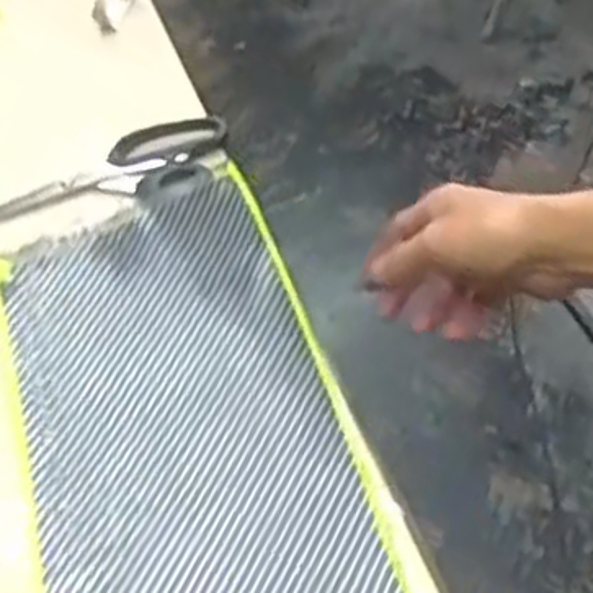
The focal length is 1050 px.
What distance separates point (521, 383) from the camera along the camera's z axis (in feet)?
5.263

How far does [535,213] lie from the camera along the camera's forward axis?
1.687 feet

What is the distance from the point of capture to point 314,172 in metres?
1.889

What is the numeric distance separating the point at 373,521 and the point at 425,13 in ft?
5.652

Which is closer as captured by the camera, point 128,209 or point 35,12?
point 128,209

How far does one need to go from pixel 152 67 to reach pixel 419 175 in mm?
1067

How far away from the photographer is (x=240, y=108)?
2145 mm

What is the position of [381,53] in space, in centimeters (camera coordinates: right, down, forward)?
(17.6, -50.6, 216.9)

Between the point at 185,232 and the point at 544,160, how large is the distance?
1.268 meters

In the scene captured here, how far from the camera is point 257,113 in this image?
2149 millimetres

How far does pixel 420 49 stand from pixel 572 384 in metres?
0.871

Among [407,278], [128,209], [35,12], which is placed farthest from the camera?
[35,12]

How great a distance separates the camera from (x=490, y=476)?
153.5 centimetres

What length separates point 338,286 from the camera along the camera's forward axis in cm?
184.2

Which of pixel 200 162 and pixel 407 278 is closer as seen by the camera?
pixel 407 278

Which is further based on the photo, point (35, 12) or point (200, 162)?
point (35, 12)

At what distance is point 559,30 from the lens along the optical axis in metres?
2.005

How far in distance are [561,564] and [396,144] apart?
80.0 centimetres

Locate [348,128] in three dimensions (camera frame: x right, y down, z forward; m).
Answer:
(0.095, -0.303, 1.893)

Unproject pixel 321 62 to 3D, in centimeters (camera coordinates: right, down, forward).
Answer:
(5.3, -49.7, 223.4)

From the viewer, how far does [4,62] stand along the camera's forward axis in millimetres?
906

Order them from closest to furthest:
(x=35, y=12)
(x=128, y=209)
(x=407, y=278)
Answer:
(x=407, y=278)
(x=128, y=209)
(x=35, y=12)

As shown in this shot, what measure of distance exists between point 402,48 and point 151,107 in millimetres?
1408
